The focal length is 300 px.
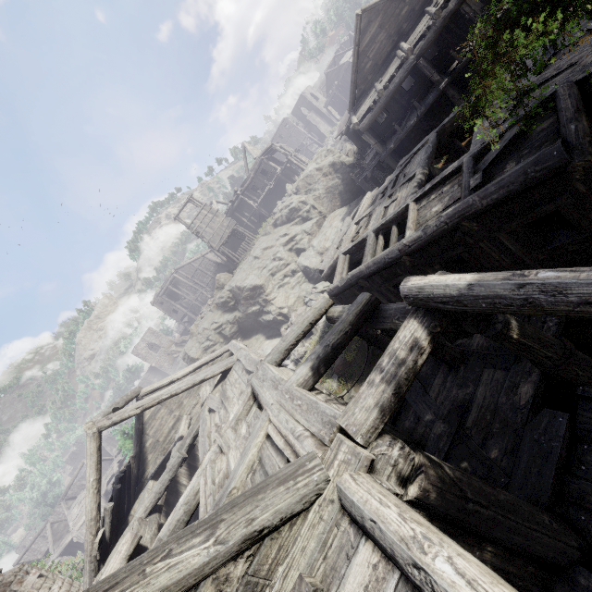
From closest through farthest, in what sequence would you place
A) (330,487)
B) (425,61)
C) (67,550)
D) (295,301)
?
1. (330,487)
2. (425,61)
3. (295,301)
4. (67,550)

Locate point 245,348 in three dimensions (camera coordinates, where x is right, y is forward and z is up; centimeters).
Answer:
(-232, 1365, -241)

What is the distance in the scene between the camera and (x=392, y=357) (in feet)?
11.5

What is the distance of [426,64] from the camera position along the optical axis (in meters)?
16.5

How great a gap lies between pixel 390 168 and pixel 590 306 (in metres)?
26.3

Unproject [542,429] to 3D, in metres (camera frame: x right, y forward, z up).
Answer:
(3.58, 4.30, -1.94)

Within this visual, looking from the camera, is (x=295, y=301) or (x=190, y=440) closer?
(x=190, y=440)

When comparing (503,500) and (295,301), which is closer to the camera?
(503,500)

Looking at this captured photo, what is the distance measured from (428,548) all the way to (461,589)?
0.27 m

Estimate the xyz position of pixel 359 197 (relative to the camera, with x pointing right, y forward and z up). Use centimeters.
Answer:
(581, 2712, 903)

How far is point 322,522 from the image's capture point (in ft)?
9.23

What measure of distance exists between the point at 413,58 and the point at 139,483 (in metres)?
26.4

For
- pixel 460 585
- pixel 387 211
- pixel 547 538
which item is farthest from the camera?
pixel 387 211

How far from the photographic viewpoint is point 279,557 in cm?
278

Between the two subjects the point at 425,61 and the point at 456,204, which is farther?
the point at 425,61

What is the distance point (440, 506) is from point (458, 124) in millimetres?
13489

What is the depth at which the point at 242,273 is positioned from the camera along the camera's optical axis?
25328 mm

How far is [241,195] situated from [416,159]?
29.7m

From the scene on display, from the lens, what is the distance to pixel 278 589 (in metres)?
2.69

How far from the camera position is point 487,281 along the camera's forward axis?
283cm

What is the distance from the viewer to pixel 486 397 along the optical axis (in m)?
5.38

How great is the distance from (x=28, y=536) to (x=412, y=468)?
114700mm

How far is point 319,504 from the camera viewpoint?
2.88m
